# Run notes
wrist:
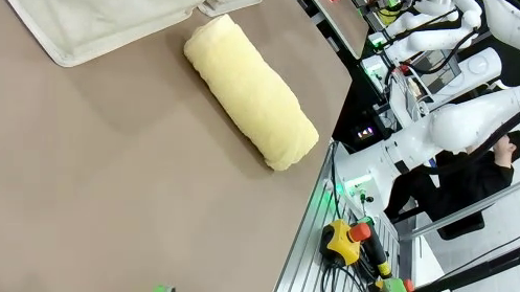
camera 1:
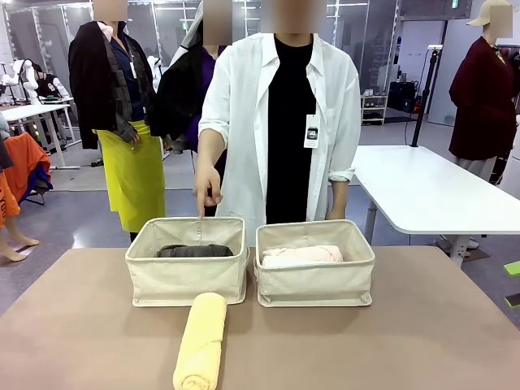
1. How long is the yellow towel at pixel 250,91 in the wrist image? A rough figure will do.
around 8 inches
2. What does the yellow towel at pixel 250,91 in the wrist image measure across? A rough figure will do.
It measures about 3 inches.
